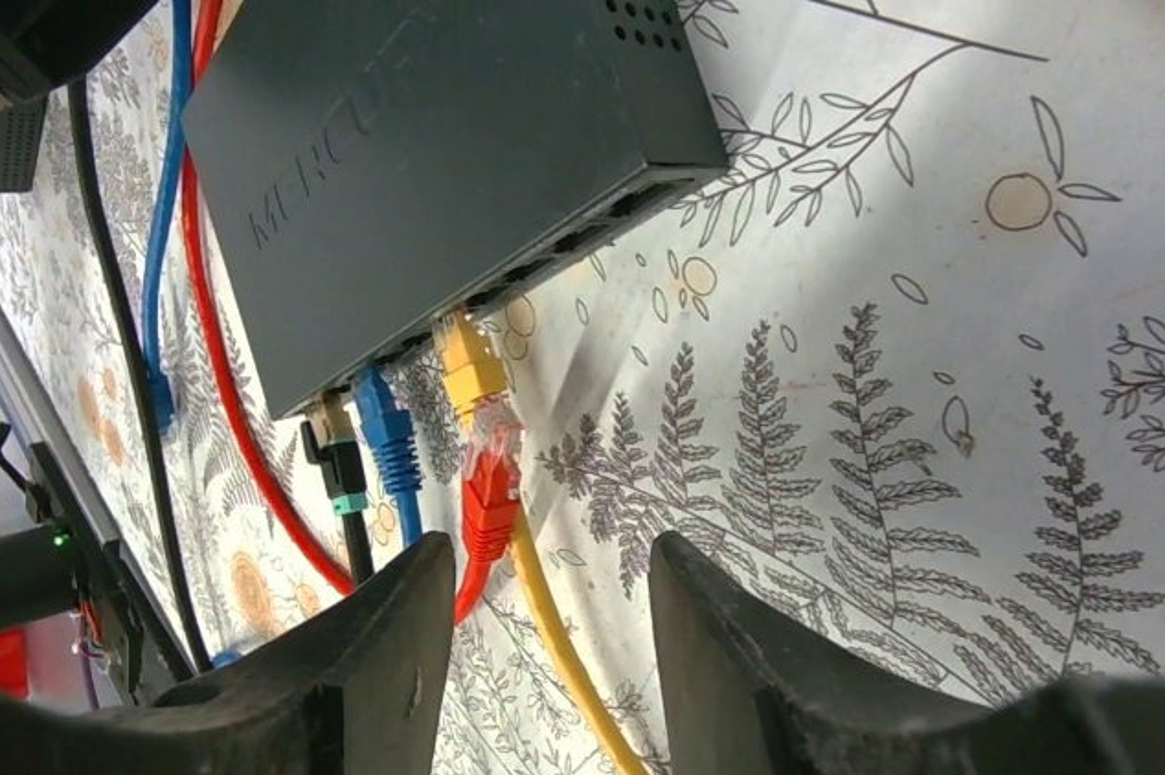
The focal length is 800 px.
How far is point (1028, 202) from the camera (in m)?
0.112
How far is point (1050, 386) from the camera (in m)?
0.115
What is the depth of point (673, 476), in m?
0.169
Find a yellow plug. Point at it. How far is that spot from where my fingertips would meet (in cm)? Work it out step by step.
Where the fingertips would meet: at (550, 547), depth ≈ 14.9 cm
Yellow plug: at (475, 368), depth ≈ 18.0 cm
Ahead = object depth - fingertip depth = 18.0 - 14.9 = 3.1 cm
Right of the fingertips ≈ -1.7 cm
Down from the fingertips ≈ -3.7 cm
Total distance = √(ahead² + right² + down²) = √(3.1² + (-1.7)² + (-3.7)²) = 5.1 cm
